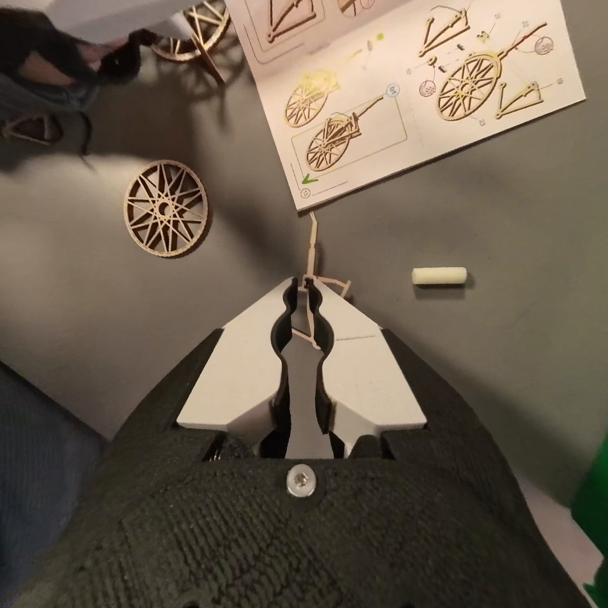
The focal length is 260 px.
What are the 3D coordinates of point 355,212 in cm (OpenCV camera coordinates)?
(3.3, -5.8, 16.1)

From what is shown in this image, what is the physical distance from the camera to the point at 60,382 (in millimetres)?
212

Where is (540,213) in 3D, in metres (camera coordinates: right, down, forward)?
(0.133, -0.051, 0.143)

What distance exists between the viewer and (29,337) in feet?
0.70

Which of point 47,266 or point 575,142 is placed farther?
point 47,266

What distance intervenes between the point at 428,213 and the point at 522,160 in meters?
0.06

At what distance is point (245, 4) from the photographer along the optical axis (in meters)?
0.14

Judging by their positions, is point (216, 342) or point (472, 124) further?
point (472, 124)

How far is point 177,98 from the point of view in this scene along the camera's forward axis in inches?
6.89

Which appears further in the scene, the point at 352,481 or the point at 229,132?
the point at 229,132

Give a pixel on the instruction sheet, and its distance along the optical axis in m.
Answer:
(427, 98), 0.148 m

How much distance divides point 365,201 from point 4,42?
15.5 cm

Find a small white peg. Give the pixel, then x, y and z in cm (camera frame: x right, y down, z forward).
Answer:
[439,275], at (7.8, -1.6, 14.8)

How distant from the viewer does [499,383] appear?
0.506 ft

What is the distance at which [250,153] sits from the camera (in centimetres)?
17.0

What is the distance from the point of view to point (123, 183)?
7.38 inches

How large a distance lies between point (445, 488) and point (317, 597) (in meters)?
0.03

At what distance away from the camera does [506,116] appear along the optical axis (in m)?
0.14

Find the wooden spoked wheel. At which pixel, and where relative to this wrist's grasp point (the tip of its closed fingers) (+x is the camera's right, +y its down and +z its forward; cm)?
(166,208), offset (-9.9, -5.5, 3.0)

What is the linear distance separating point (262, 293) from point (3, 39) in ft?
0.45
